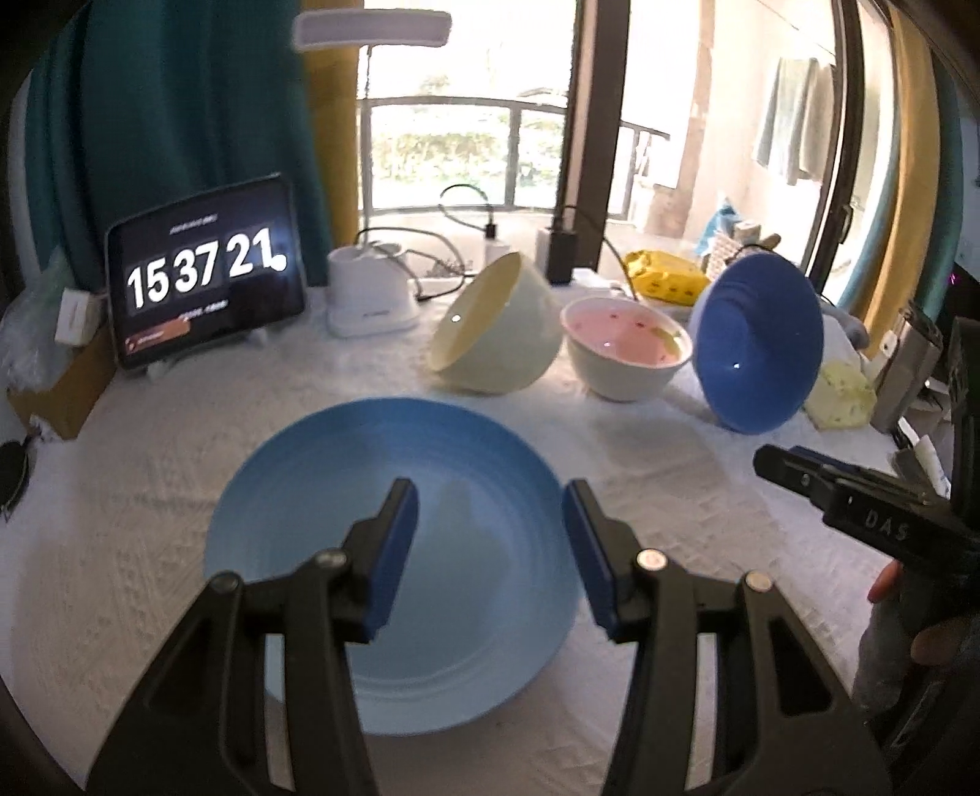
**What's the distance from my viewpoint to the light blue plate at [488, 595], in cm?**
~17.7 cm

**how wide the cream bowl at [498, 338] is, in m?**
~0.104 m

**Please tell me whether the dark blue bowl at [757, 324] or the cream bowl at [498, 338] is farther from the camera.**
the dark blue bowl

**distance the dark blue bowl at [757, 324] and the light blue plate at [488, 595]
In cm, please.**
~37.6 cm

